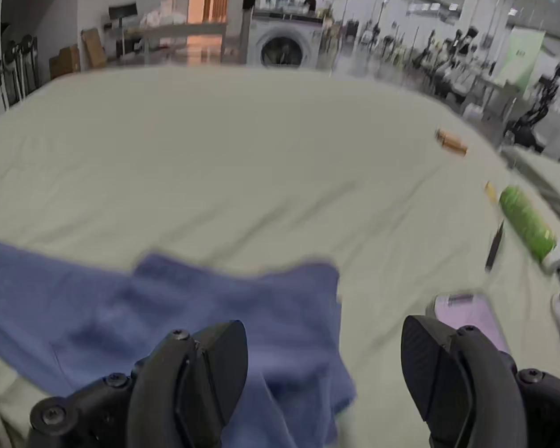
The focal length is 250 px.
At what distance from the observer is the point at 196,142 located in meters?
0.42

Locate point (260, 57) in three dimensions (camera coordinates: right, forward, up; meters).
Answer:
(-0.218, 1.807, 1.364)

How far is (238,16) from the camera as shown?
4921 millimetres

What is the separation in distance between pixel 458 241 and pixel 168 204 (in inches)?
15.34

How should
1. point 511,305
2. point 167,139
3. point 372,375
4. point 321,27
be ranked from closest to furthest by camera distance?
point 372,375, point 511,305, point 167,139, point 321,27

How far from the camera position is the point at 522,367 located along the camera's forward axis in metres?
0.15

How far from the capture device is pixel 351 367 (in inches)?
7.31

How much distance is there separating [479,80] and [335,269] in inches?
216.52

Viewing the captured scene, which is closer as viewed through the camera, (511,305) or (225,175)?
(511,305)

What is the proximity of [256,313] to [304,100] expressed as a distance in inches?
22.64

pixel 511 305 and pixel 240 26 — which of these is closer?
pixel 511 305

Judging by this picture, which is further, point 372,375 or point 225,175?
point 225,175

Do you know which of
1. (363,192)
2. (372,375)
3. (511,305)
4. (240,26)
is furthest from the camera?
(240,26)

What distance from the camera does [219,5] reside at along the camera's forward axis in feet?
16.75

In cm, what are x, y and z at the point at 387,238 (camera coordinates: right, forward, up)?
(13.0, 28.6, -1.9)

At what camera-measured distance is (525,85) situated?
2.51 m

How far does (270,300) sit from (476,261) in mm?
269

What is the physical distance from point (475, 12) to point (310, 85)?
7.03 metres

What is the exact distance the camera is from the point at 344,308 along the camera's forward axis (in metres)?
0.23

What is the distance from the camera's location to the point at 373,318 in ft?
0.71

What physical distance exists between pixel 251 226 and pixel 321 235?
8.1 centimetres

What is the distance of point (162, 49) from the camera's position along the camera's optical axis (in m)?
4.81

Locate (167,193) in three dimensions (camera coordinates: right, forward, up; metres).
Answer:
(-0.154, 0.324, 0.039)
